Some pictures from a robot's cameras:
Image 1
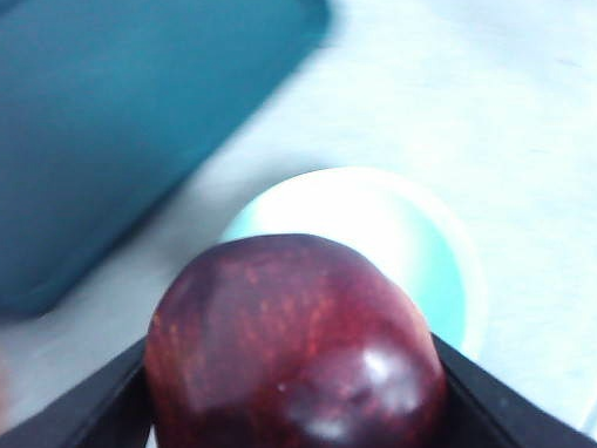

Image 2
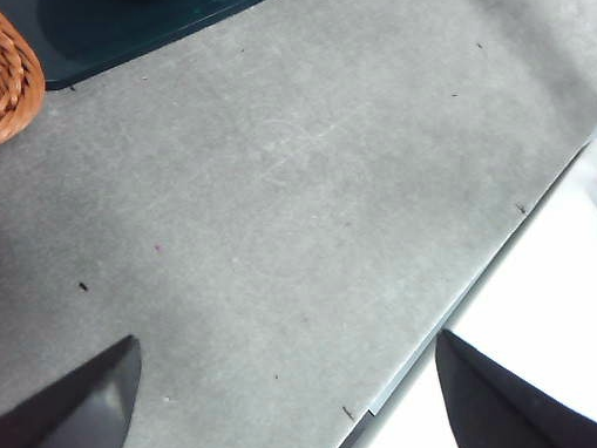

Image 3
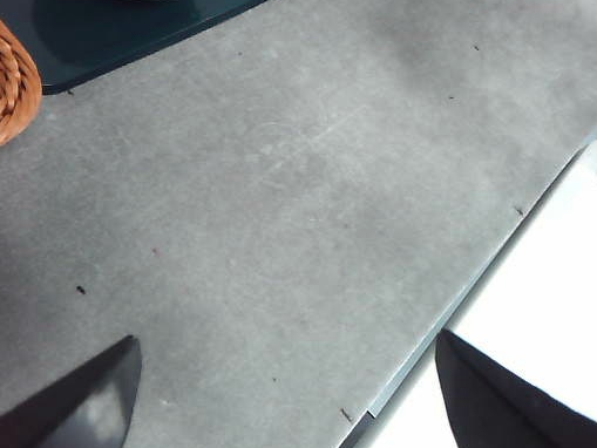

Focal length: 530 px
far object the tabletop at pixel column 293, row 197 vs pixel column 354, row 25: pixel column 354, row 25
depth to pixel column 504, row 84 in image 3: 47cm
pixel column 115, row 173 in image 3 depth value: 31cm
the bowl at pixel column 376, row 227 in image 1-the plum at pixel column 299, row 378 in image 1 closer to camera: the plum
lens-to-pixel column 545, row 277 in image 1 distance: 32cm
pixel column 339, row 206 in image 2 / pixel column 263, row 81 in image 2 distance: 10cm
